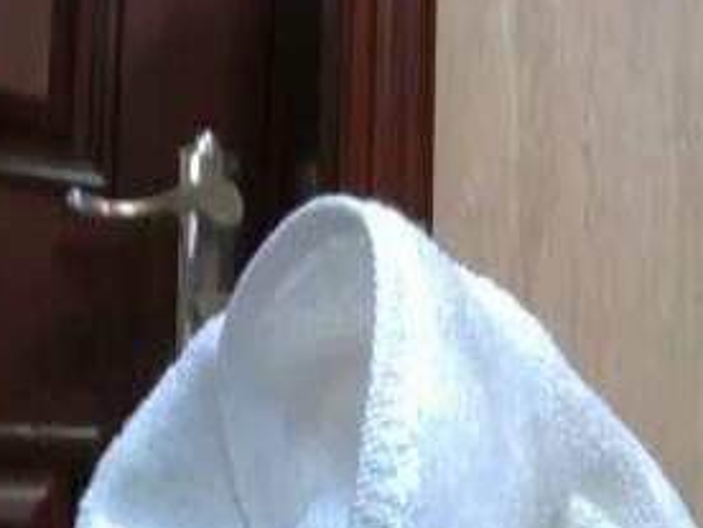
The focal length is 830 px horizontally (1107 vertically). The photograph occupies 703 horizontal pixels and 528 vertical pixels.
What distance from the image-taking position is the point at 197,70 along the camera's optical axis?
62.3cm

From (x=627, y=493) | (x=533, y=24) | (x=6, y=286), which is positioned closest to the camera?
(x=627, y=493)

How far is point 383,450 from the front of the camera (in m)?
0.16

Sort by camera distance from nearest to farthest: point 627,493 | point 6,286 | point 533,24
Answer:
point 627,493
point 6,286
point 533,24

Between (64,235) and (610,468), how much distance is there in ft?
1.50

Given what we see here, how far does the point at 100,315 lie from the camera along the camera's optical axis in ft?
1.89

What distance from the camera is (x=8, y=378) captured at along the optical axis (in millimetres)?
550

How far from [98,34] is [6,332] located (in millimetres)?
170

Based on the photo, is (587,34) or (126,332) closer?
(126,332)

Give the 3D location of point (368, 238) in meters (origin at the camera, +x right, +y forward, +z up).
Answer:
(0.003, 0.190, 0.004)

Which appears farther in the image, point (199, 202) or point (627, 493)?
point (199, 202)

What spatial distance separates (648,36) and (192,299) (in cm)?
39.5

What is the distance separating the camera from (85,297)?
574 millimetres

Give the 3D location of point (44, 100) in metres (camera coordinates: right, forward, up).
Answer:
(-0.212, 0.583, 0.083)

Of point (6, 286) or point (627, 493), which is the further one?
point (6, 286)

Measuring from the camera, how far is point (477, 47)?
0.62 metres

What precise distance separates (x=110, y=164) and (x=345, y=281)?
1.423 ft

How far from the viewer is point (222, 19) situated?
0.64 metres

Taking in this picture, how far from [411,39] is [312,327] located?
39.3cm

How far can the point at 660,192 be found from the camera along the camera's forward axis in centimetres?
67.9

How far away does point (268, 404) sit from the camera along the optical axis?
21.1 centimetres

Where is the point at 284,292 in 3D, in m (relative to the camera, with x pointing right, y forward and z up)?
(-0.017, 0.209, -0.006)

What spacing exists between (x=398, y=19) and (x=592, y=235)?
0.20 meters
